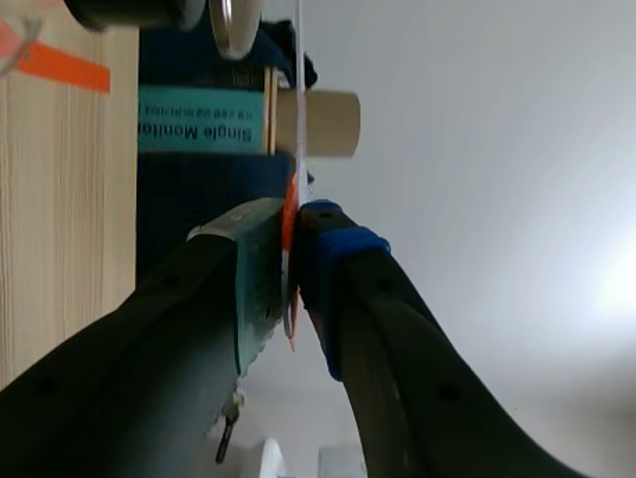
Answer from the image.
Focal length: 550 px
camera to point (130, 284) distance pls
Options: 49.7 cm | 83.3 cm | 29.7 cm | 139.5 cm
49.7 cm
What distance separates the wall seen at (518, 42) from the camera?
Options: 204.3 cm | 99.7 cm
99.7 cm
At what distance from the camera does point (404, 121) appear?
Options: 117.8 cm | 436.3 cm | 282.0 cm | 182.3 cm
117.8 cm
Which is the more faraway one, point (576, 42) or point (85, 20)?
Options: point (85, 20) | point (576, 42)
point (576, 42)
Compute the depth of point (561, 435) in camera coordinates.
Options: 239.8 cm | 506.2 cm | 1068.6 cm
239.8 cm
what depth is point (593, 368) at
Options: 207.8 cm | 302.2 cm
207.8 cm
